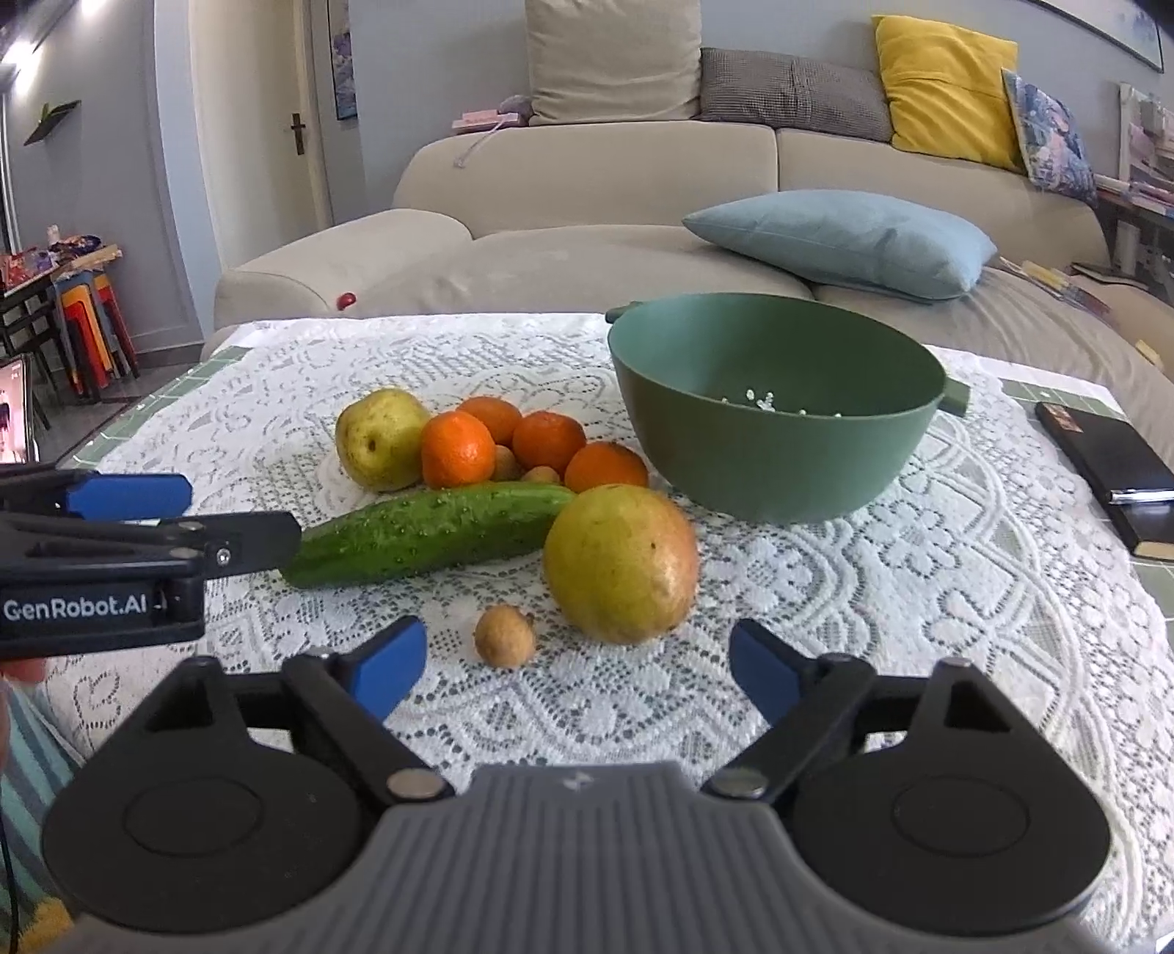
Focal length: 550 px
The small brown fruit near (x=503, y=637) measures 25 millimeters across.
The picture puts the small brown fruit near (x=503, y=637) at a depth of 214 millimeters.
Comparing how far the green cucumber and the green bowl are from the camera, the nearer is the green cucumber.
